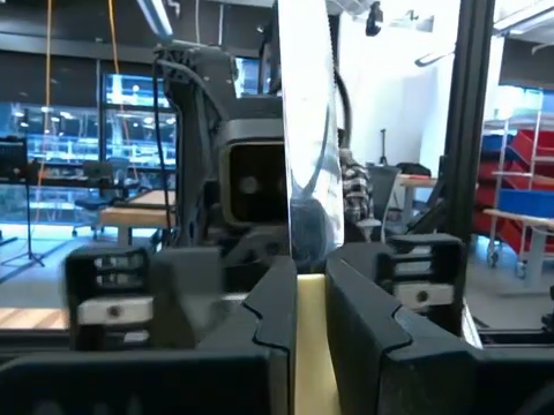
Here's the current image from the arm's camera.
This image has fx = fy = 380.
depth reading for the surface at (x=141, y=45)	4.05 m
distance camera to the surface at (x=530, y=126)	3.87 m
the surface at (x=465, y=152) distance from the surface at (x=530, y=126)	4.12 m
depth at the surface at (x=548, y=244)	3.67 m
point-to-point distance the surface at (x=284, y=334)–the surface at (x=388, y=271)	0.11 m
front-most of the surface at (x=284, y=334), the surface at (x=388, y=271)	the surface at (x=284, y=334)
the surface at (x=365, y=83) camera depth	4.63 m
